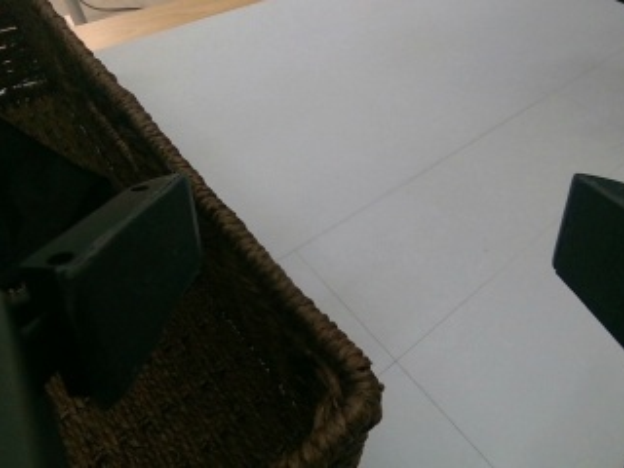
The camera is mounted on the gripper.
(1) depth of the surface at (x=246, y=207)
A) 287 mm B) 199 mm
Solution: A
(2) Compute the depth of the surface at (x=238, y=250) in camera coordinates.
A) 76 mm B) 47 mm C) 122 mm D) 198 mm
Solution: C
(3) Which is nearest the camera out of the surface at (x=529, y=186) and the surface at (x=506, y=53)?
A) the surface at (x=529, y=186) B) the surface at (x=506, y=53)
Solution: A
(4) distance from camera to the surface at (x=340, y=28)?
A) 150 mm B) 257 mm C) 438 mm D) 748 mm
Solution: C
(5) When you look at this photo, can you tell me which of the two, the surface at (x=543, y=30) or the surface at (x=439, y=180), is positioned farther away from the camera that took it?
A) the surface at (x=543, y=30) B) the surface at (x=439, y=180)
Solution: A
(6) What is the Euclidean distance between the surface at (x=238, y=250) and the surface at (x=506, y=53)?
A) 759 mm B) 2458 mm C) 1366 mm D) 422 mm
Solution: D
